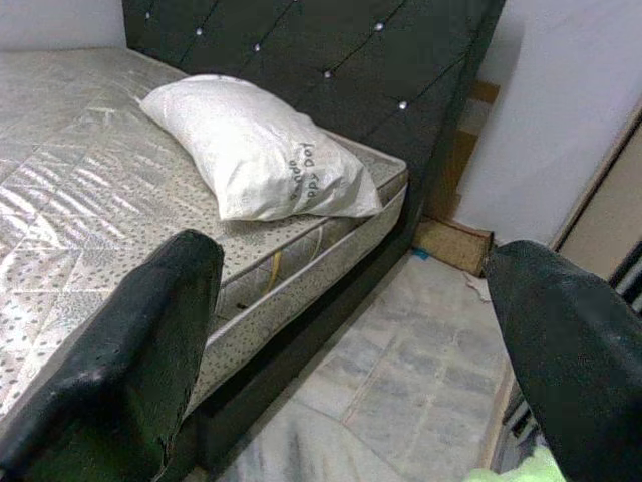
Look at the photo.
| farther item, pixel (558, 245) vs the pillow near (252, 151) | pixel (558, 245) |
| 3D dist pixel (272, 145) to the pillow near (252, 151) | 46mm |
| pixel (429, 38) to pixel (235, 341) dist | 948mm |
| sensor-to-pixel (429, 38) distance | 1121mm |
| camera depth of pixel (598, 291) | 72mm |
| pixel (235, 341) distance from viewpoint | 706mm |
